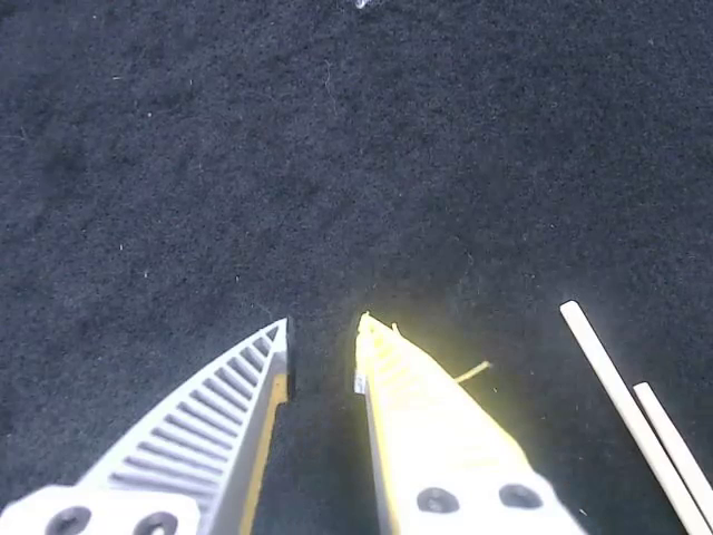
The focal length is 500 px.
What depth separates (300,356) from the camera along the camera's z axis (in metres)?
0.17

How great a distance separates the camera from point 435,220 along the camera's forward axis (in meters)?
0.19

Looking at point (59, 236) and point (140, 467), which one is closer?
point (140, 467)

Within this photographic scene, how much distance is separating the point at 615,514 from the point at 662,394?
0.04 meters

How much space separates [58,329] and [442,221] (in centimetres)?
13.7

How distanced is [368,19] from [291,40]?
34 mm

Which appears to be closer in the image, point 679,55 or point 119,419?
point 119,419

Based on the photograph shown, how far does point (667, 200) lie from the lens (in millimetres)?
202

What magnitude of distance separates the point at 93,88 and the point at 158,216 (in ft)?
0.18

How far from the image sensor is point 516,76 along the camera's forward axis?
0.686 ft

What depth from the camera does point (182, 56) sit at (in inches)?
7.64

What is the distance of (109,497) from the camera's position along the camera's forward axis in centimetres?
7.2

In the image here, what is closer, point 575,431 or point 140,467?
point 140,467

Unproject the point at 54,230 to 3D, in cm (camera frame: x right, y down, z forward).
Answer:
(-10.2, -1.2, 17.1)

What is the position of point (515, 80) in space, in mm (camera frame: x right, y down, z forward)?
(66, -76, 209)

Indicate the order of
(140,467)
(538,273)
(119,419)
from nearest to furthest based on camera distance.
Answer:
(140,467) < (119,419) < (538,273)

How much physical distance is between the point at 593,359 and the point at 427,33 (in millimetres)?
144

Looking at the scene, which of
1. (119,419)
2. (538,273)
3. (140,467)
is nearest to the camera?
(140,467)

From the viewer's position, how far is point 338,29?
205 mm

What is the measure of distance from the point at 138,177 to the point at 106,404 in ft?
0.26

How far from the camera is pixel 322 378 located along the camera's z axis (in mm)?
169

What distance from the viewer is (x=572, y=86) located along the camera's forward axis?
211 mm

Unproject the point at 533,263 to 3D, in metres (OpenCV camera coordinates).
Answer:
(0.067, -0.001, 0.189)
